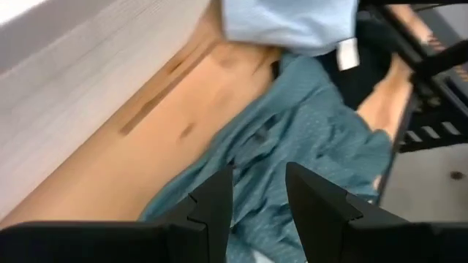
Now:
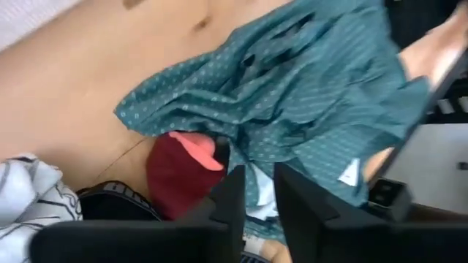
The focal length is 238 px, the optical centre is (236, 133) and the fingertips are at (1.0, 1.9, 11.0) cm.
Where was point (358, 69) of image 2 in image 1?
[323, 144]
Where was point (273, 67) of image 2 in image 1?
[252, 165]
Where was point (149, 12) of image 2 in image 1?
[141, 133]
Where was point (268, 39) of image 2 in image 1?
[243, 143]
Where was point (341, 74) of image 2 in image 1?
[309, 154]
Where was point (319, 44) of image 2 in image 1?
[285, 142]
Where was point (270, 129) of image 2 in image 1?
[260, 217]
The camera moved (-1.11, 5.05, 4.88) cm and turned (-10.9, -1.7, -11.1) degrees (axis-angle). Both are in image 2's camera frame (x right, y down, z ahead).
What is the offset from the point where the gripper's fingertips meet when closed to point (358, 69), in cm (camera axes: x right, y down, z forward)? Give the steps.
Same point in image 1: (323, 144)
Lens distortion: small
Without the rotation = (323, 144) rotated by (10.9, 1.7, 11.1) degrees = (332, 116)
Disparity in y = 116 - 69 = 47 px
Pixels from centre = 116 - 133 = -17 px
Depth = (focal length * move down - pixels from centre * move ahead) / disparity = (238 * 5.05 - (-17) * 4.88) / 47 = (1201.9 - (-82.96)) / 47 = 1284.86 / 47 = 27.3 cm
Right of the camera ≈ 14.3 cm
Down from the camera ≈ -7.5 cm
From the fingertips = (right, down, depth) - fingertips = (14.3, -7.5, 27.3) - (1.0, 1.9, 11.0) = (13.3, -9.4, 16.3) cm
If I closed now, would that point be between the fingertips? no
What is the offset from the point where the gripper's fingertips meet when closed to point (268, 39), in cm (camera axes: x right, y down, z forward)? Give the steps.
Same point in image 1: (243, 143)
Lens distortion: small
Without the rotation = (243, 143) rotated by (10.9, 1.7, 11.1) degrees = (252, 100)
Disparity in y = 100 - 39 = 61 px
Pixels from centre = 100 - 133 = -33 px
Depth = (focal length * move down - pixels from centre * move ahead) / disparity = (238 * 5.05 - (-33) * 4.88) / 61 = (1201.9 - (-161.04)) / 61 = 1362.94 / 61 = 22.3 cm
Right of the camera = (x - centre x) * depth / focal length = (268 - 236) * 22.3 / 238 = 3.0 cm
Down from the camera = (y - centre y) * depth / focal length = (39 - 133) * 22.3 / 238 = -8.8 cm
From the fingertips = (right, down, depth) - fingertips = (3.0, -8.8, 22.3) - (1.0, 1.9, 11.0) = (2.0, -10.7, 11.3) cm
If I closed now, would that point be between the fingertips? no
